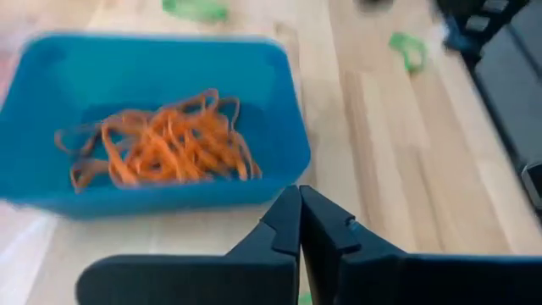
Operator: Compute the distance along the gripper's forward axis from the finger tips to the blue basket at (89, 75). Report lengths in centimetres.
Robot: About 13.4 cm.
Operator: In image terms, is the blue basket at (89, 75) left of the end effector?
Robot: yes
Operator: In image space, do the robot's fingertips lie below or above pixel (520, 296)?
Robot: Above.
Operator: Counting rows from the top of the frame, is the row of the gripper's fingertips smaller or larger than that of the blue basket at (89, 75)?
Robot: Larger.
